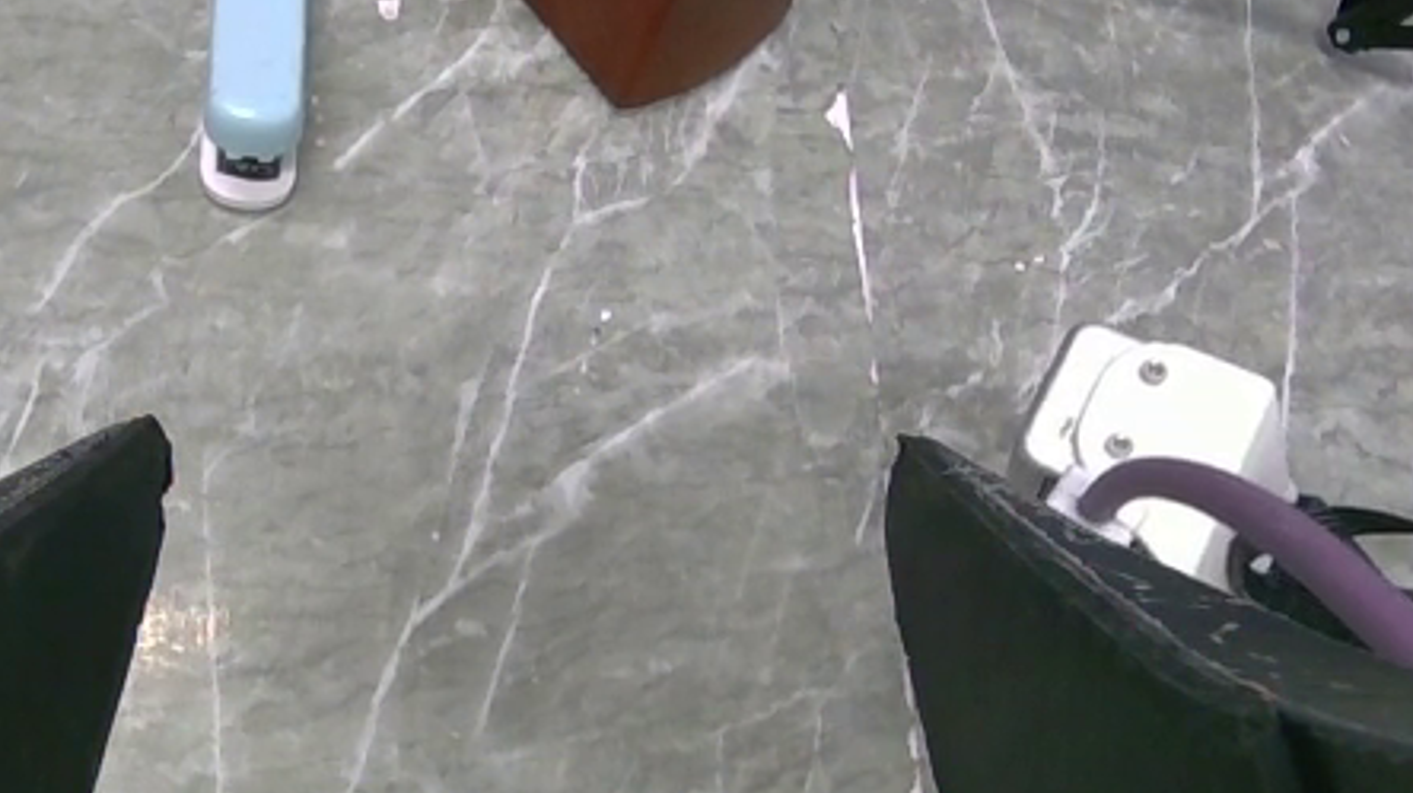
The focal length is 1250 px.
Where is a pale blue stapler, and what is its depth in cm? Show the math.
Position in the image: (253, 116)
Opposite edges: (212, 40), (304, 48)
Size in the image = sqrt((304 - 212)**2 + (48 - 40)**2) = 92 px
Real size ~ 2.7 cm
Depth = focal length * real size / size in the image = 1250 * 2.7 / 92 = 36.7 cm
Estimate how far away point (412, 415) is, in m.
0.391
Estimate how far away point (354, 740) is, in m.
0.350
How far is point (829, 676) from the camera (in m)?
0.397
